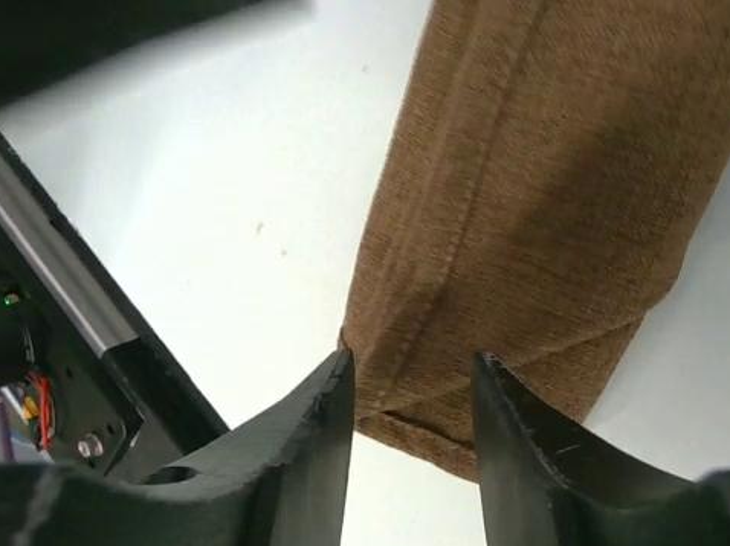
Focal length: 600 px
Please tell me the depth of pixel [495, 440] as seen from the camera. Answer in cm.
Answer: Maybe 10.2 cm.
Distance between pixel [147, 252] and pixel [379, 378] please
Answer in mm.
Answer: That's roughly 175 mm.
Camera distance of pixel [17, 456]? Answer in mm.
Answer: 442 mm or so.
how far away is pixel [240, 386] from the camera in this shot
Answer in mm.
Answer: Maybe 287 mm.
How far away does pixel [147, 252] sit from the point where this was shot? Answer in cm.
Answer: Maybe 30.2 cm.
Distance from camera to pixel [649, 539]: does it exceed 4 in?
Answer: No
